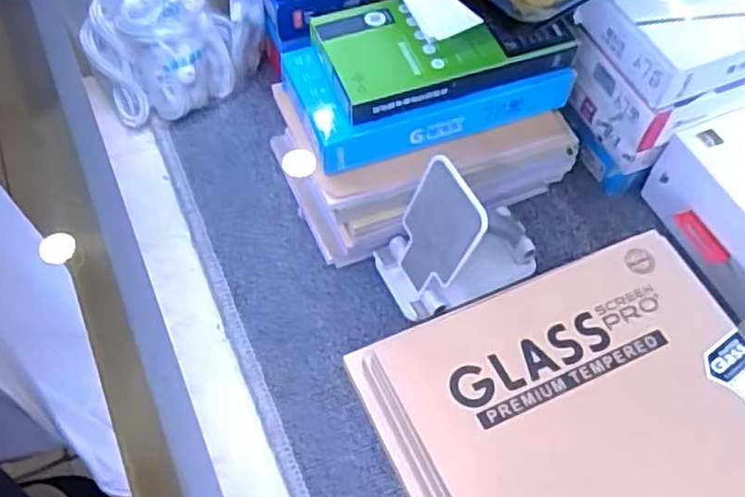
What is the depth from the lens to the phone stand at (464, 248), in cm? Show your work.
Edges: (435, 157), (510, 286)
Real size parallel to the image plane ~ 10.3 cm
Size in pixels = sqrt((510 - 435)**2 + (286 - 157)**2) = 149 px
Focal length ~ 660 px
Depth = focal length * real size / size in pixels = 660 * 10.3 / 149 = 45.6 cm
